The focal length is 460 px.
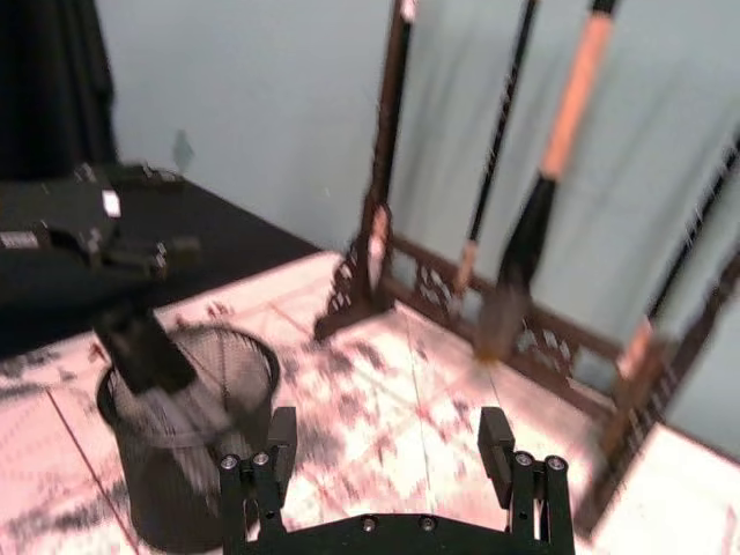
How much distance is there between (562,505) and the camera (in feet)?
0.399

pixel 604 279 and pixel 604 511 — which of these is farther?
pixel 604 279

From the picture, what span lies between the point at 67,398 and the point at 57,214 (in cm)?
13.6

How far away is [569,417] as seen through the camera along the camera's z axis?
1.218ft

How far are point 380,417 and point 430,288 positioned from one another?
11.2cm

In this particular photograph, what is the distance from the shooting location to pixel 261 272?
525 mm

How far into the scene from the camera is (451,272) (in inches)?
13.96

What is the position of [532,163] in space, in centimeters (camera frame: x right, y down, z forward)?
(14.5, -10.0, 39.9)

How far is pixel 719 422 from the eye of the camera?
355mm

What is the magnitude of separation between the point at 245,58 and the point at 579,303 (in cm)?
50.5

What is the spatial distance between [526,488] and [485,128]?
1.165 feet

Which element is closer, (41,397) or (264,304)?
(41,397)

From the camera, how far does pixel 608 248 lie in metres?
0.377

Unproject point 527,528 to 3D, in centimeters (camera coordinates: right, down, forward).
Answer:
(4.2, 6.5, 11.7)

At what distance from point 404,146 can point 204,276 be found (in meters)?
0.259

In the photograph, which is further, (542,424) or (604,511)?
(542,424)

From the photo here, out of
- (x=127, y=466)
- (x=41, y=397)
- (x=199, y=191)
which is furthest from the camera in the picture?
(x=199, y=191)

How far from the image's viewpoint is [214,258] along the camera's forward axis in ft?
1.771

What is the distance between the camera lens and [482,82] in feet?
1.334

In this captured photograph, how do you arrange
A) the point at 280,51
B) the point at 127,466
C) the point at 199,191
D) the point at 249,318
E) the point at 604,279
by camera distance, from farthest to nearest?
the point at 199,191 > the point at 280,51 > the point at 249,318 > the point at 604,279 > the point at 127,466

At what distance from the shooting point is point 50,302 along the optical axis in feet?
1.404

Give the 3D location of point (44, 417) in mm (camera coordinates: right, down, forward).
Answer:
(-226, 98, 315)

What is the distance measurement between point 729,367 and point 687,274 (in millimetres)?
76
